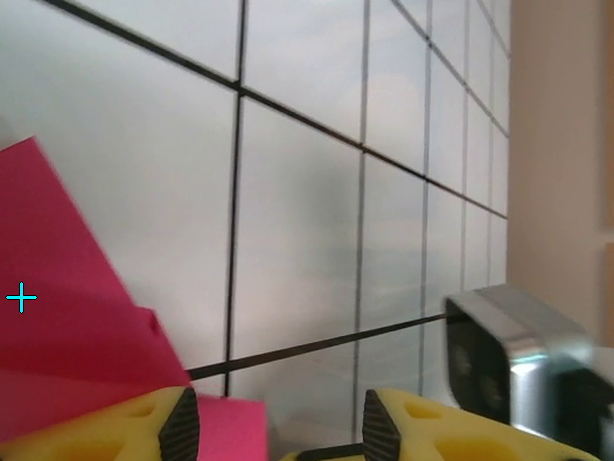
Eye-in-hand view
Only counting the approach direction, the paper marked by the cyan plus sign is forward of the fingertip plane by 0.8 inches.
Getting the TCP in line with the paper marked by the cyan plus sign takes 2.3 inches to the left and 0.6 inches up.
